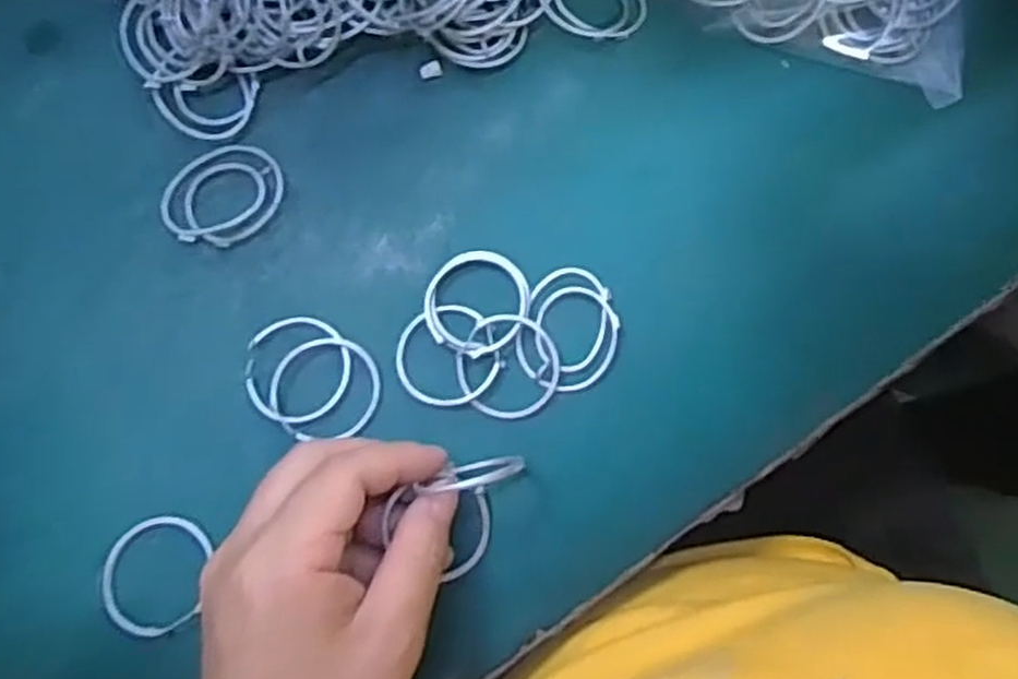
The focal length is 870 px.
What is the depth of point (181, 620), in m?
0.317
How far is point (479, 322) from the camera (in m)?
0.341
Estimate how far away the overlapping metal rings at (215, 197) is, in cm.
35.4
